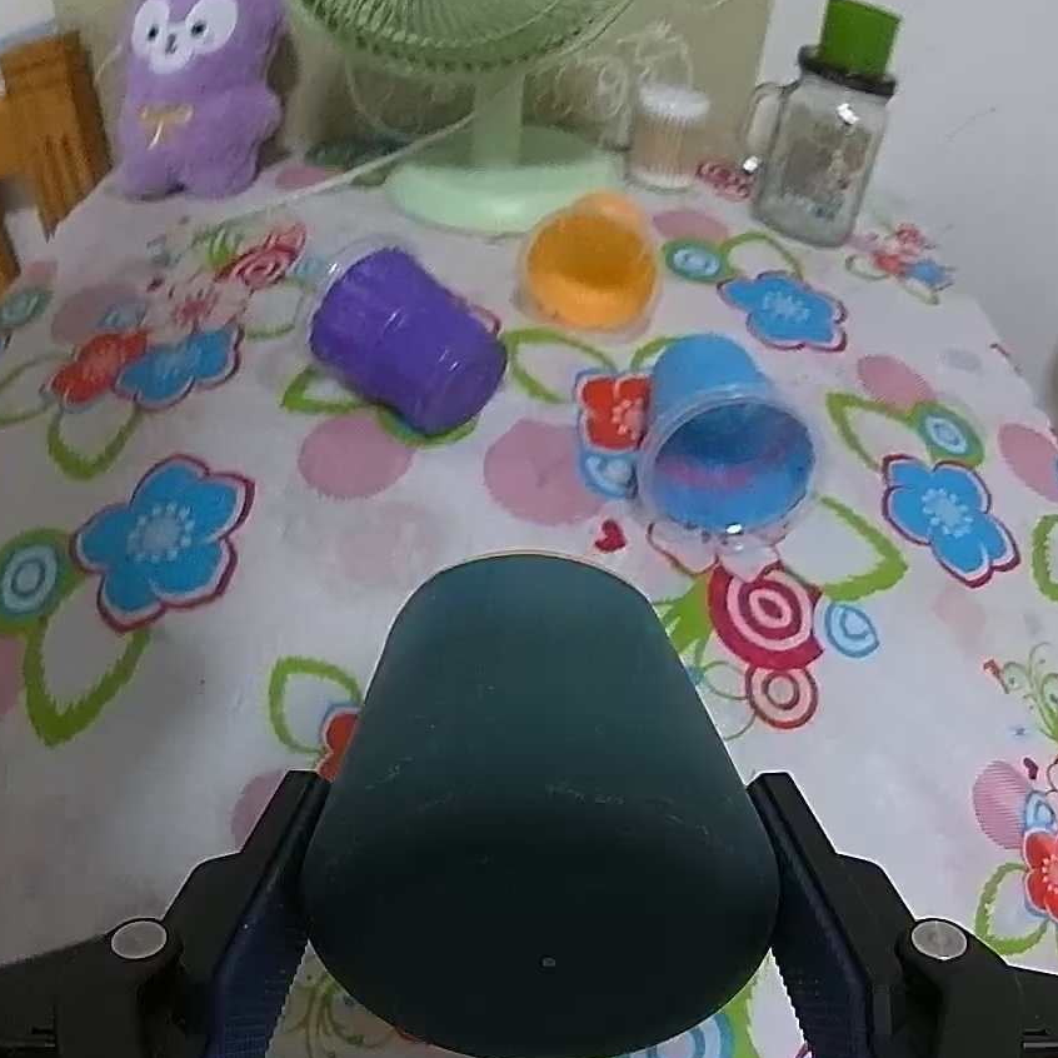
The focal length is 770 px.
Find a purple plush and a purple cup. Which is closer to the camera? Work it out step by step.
Purple plush: at (201, 109), depth ≈ 44.4 cm
Purple cup: at (389, 329), depth ≈ 31.9 cm
Comparison: 31.9 < 44.4
Answer: purple cup
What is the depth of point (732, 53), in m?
0.505
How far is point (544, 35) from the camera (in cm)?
34.9
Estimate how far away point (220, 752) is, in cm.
25.7
